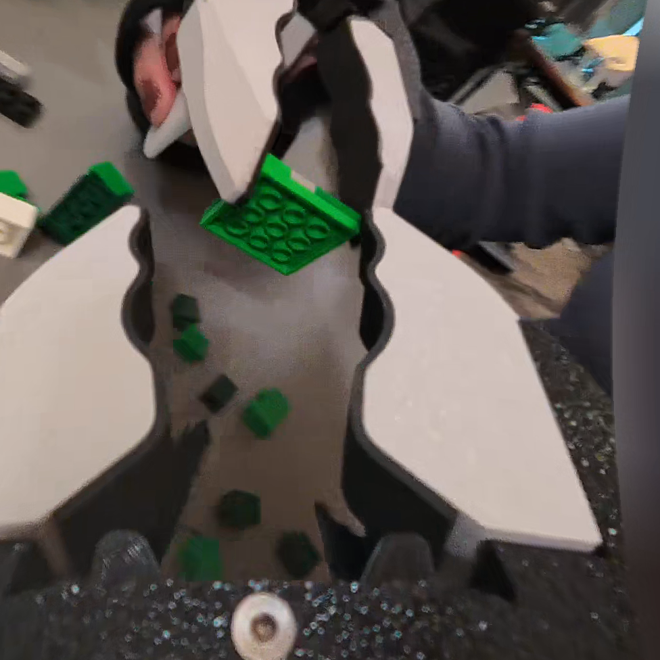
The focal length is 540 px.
<question>From the camera's viewpoint, is the point at (439, 441) closer in than the point at (268, 398)?
A. No
B. Yes</question>
<answer>B</answer>
<question>Depth of the point at (439, 260) from the viewer?
A. 16.1 centimetres
B. 11.0 centimetres</question>
<answer>B</answer>
<question>Say whether the point at (70, 464) is located less than 10 centimetres from the camera that shot this.
A. No
B. Yes</question>
<answer>B</answer>
<question>Going by depth from the camera, is the point at (514, 541) the nearer one relative to the point at (82, 99)?
A. Yes
B. No</question>
<answer>A</answer>
<question>Along the viewing direction, how far away is the point at (496, 61)?
A. 740.2 centimetres
B. 1264.4 centimetres
C. 253.6 centimetres
D. 433.3 centimetres</question>
<answer>C</answer>
